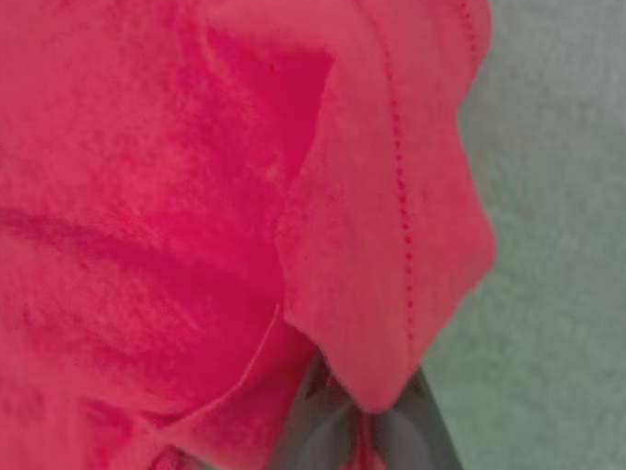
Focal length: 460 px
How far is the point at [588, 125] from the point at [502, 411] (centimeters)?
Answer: Approximately 10.2cm.
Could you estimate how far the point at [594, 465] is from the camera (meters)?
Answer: Approximately 0.151m.
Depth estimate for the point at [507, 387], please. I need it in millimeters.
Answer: Approximately 154mm.
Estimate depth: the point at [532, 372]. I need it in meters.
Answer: Approximately 0.152m.
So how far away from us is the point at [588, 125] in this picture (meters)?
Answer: Approximately 0.142m.
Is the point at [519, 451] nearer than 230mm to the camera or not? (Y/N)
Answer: Y.
